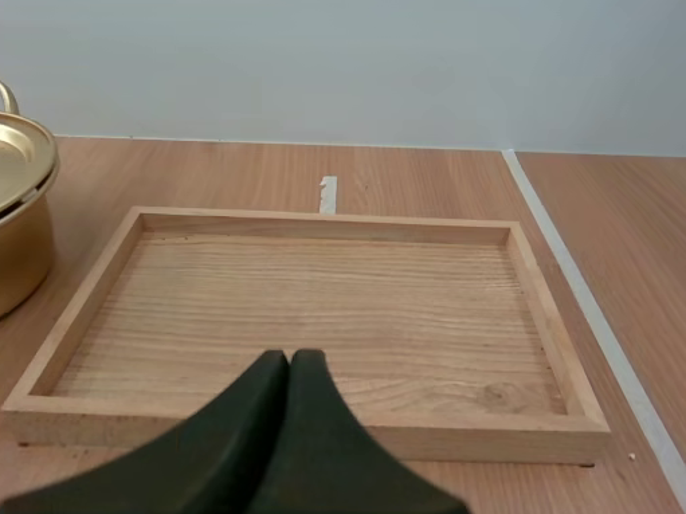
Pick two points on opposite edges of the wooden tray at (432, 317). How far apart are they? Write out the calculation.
Actual span: about 26.0 cm
Edge pixels: (56, 324), (571, 344)
Span in pixels = sqrt((571 - 56)^2 + (344 - 324)^2) = 515 px
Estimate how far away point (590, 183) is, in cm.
44.4
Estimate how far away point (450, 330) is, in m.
0.287
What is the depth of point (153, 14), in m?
0.418
